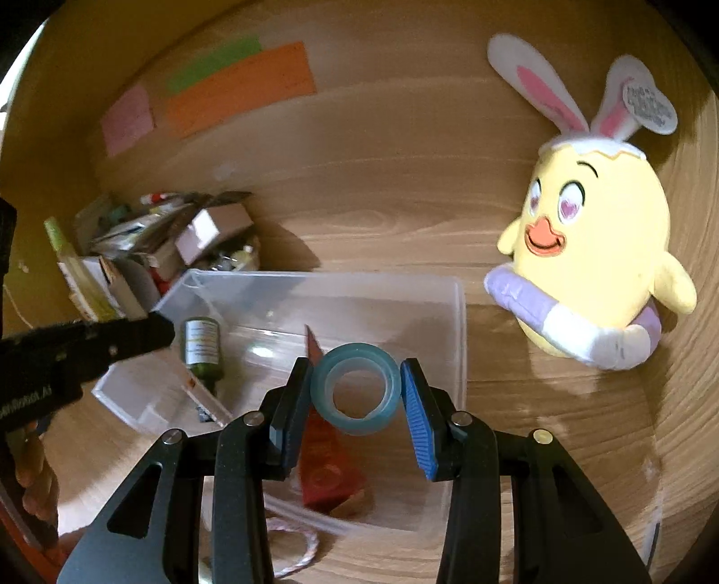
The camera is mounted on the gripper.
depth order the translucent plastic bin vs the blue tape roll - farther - the translucent plastic bin
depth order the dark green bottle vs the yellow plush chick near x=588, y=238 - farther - the dark green bottle
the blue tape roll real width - 38 mm
